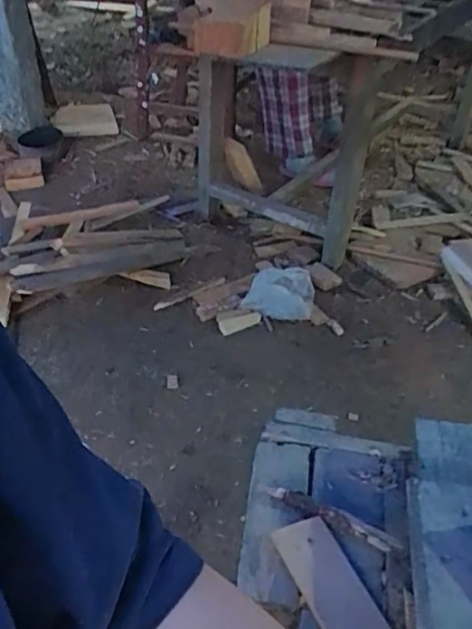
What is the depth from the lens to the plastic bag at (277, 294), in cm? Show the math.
Edges: (240, 302), (313, 302)
Real span across the view: about 21.7 cm
Apparent span = 313 - 240 = 73 px
Focal length: about 580 px
Depth = focal length * real span / apparent span = 580 * 21.7 / 73 = 172.4 cm
